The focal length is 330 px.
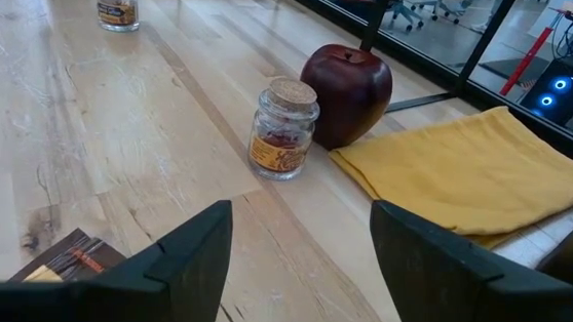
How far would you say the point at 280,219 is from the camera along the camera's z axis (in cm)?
20.2

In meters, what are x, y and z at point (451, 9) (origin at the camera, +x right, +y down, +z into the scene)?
(1.937, -1.784, 3.960)

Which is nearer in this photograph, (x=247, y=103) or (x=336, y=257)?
(x=336, y=257)

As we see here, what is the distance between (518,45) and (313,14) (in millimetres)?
4085

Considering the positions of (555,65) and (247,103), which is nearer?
(247,103)

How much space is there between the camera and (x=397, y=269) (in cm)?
9.1

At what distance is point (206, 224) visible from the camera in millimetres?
84

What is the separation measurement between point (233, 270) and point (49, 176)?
120 millimetres

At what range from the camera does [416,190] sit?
0.805ft

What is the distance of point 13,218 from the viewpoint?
16.2 cm

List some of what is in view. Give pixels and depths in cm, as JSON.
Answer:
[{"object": "yellow cloth", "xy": [470, 171], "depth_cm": 27.9}, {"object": "cork stopper", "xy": [293, 91], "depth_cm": 20.8}]

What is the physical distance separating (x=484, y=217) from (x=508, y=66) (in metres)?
3.78

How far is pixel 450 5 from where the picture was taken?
3.95 m

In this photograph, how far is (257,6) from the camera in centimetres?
53.2

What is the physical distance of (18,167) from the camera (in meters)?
0.19

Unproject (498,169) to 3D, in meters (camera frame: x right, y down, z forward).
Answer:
(0.182, 0.008, 0.291)

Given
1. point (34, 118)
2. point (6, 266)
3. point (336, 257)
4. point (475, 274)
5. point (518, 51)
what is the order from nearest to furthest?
point (475, 274) < point (6, 266) < point (336, 257) < point (34, 118) < point (518, 51)

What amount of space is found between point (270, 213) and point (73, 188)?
0.12 metres
